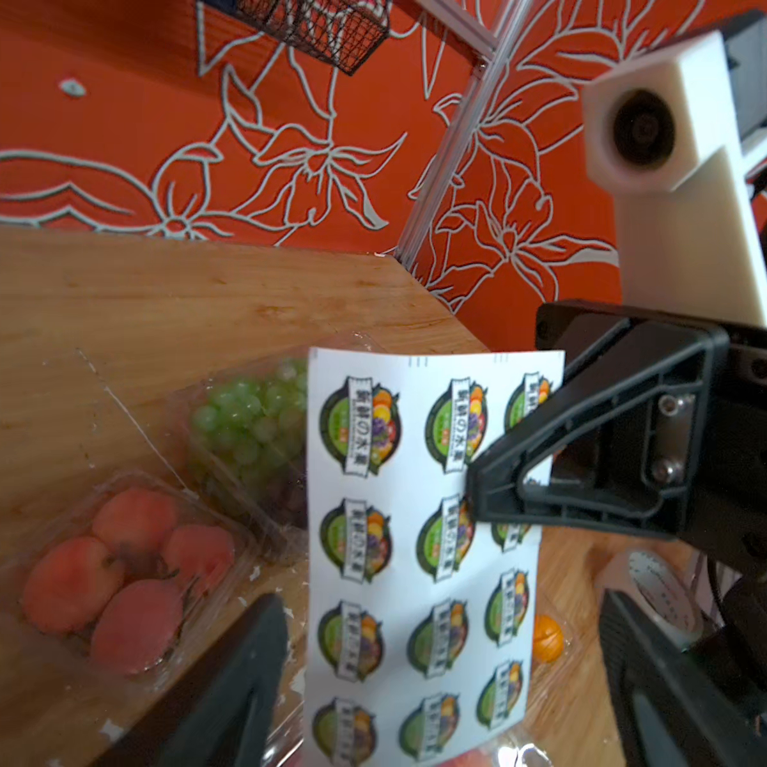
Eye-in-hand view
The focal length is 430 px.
how far do the fingers have to go forward to get to the sticker sheet seen at column 388, row 532
(in inches)
~0.8 inches
Find the left/right offset of the sticker sheet seen at column 388, row 532 relative to the tips of the gripper. (in inches)
left 0.5 inches
